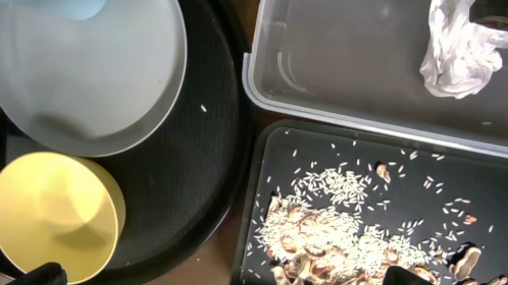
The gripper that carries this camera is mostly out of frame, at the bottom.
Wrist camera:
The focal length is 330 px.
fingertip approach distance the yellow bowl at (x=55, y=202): 0.21 m.
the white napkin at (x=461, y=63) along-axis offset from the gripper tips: 0.17 m.
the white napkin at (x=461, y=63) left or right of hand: Right.
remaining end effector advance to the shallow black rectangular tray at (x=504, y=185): 0.18 m.
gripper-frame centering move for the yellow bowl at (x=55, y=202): Left: 0.17 m / down: 0.10 m.
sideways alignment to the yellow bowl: Left: 0.17 m.
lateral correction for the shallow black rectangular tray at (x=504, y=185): Right.
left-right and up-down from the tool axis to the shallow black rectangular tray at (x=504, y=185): Right: 0.24 m / down: 0.07 m.
